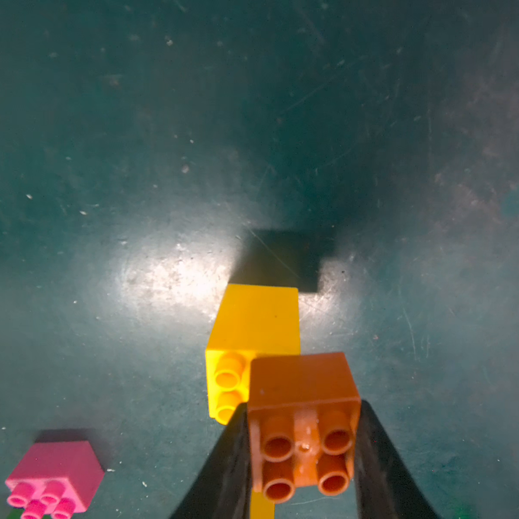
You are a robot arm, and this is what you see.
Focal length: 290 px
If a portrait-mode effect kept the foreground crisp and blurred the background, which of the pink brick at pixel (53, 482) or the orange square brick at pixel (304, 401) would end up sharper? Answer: the orange square brick
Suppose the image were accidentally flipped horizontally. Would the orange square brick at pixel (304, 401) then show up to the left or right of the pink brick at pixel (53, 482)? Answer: left
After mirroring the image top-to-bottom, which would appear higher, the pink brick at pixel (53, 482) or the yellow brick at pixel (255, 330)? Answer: the pink brick
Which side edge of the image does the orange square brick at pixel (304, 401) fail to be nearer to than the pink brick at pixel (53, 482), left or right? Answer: left
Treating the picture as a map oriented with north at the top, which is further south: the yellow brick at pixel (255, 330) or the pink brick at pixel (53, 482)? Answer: the pink brick
